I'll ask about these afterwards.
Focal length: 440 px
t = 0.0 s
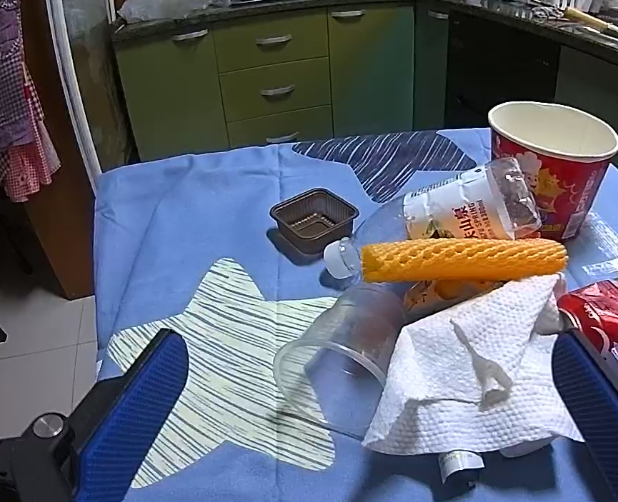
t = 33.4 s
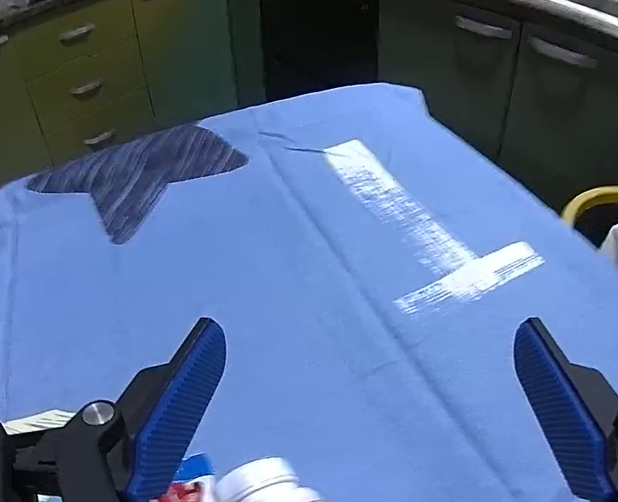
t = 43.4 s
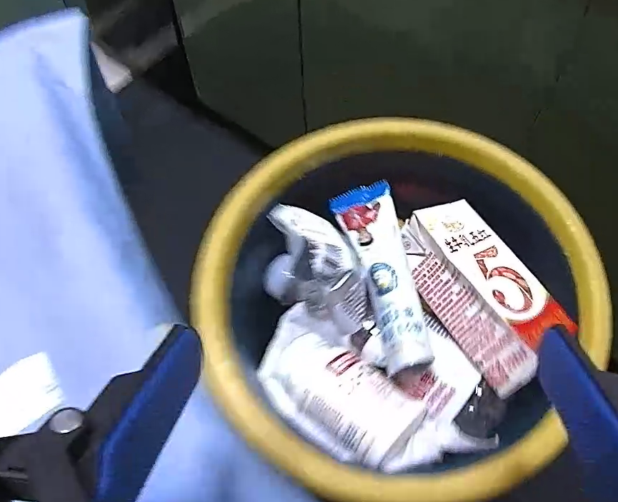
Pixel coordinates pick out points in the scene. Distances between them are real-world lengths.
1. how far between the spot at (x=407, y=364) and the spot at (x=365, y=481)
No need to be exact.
6 cm
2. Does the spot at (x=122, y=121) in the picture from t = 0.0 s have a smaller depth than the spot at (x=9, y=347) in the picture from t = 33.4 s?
nope
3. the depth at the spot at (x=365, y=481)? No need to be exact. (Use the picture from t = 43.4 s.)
18 cm
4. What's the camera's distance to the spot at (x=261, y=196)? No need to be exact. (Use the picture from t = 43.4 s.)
26 cm
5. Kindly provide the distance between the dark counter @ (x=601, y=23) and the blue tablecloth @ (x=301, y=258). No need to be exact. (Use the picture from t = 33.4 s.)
69 cm
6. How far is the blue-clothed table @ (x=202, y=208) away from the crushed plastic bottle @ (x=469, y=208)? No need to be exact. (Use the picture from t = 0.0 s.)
30 cm
